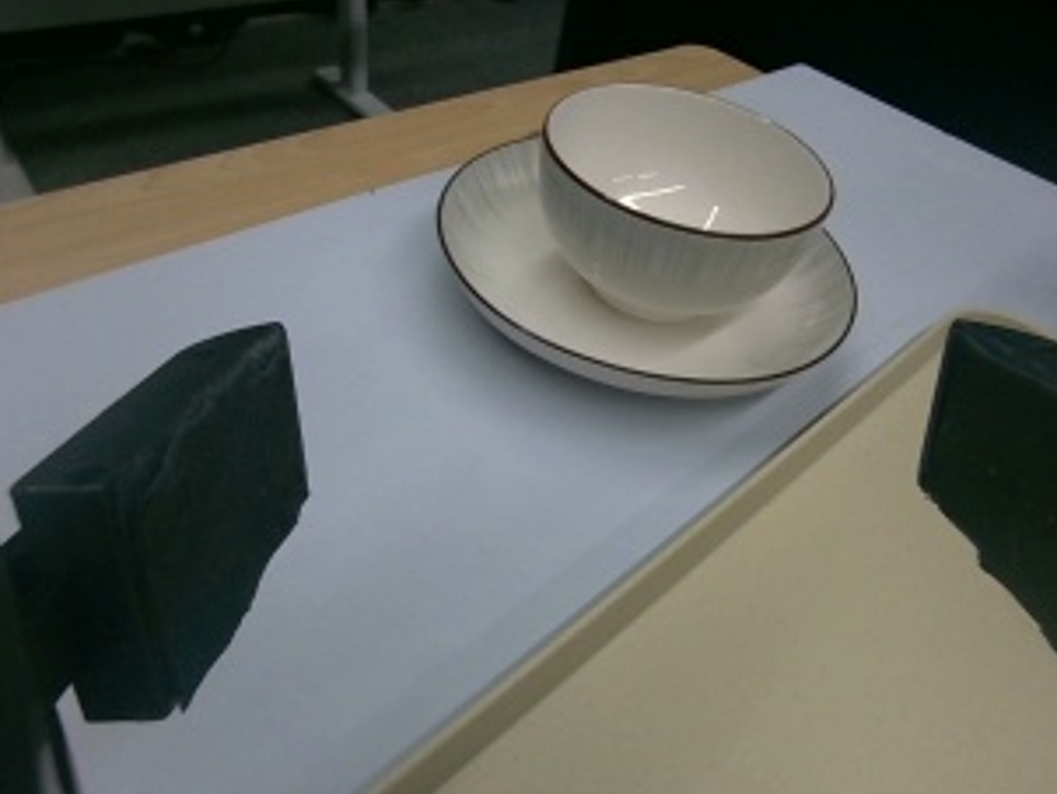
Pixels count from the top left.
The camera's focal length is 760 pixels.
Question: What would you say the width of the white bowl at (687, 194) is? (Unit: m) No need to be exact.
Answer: approx. 0.11 metres

